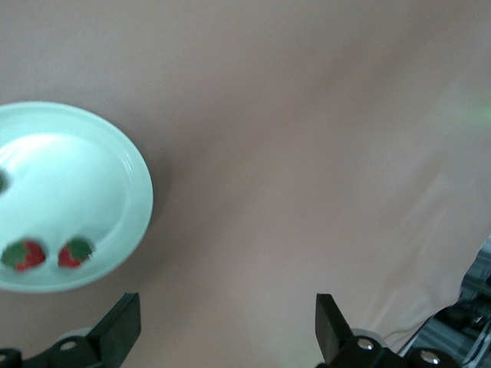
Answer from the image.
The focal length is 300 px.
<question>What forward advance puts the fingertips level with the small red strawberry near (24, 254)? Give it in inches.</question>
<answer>approximately 5.4 in</answer>
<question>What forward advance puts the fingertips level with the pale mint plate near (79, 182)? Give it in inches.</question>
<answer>approximately 6.8 in</answer>
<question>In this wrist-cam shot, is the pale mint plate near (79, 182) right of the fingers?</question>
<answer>no</answer>
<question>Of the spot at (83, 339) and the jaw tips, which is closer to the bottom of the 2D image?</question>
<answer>the spot at (83, 339)</answer>
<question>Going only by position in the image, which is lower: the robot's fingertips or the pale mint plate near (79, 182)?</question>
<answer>the robot's fingertips</answer>
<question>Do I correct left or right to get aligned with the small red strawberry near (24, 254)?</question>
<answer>left</answer>
